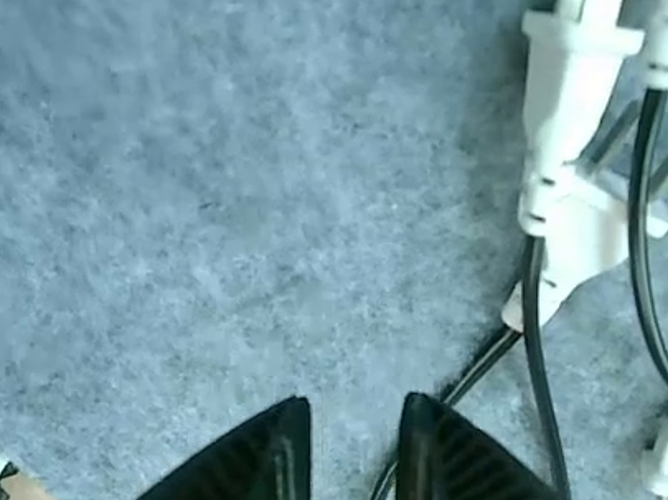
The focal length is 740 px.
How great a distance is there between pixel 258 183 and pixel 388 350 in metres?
0.05

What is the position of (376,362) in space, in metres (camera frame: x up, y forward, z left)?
(-0.028, 0.183, -0.011)

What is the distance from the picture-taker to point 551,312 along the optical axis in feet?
0.53

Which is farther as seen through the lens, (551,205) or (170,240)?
(170,240)

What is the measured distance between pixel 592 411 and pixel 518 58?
90 mm

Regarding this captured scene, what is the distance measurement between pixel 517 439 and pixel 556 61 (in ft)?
0.34

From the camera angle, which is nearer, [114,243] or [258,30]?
[258,30]

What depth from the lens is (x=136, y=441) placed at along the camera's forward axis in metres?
0.21

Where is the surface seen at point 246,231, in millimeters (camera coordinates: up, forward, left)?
(4, 170, 20)

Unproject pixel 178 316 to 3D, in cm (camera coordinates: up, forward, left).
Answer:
(-1.6, 18.6, 3.8)

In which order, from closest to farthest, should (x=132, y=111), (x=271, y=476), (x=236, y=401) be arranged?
(x=271, y=476)
(x=132, y=111)
(x=236, y=401)

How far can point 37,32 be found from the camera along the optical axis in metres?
0.16

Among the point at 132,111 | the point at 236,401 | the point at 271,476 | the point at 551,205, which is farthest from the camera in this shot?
the point at 236,401

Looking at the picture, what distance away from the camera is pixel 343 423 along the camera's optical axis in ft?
0.64

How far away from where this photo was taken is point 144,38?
0.499 feet

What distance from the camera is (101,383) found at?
0.20m

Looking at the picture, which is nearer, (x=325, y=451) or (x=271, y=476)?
(x=271, y=476)

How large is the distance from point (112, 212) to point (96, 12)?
45mm

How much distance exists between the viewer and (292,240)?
16.9 cm

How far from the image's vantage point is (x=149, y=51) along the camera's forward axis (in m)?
0.15

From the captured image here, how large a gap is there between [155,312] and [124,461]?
56 mm

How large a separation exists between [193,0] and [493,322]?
0.09 metres

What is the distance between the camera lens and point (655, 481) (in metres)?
0.17
